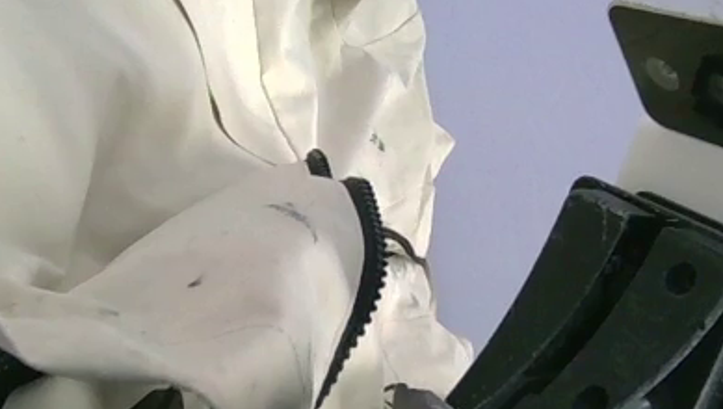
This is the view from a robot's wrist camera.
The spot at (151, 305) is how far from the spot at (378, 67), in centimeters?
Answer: 39.8 centimeters
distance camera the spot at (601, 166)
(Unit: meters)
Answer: 0.807 meters
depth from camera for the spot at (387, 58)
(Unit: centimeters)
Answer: 56.2 centimeters
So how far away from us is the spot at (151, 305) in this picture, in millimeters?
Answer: 145 millimeters
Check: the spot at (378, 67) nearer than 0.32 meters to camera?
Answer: no
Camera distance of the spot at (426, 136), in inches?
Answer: 25.1 inches
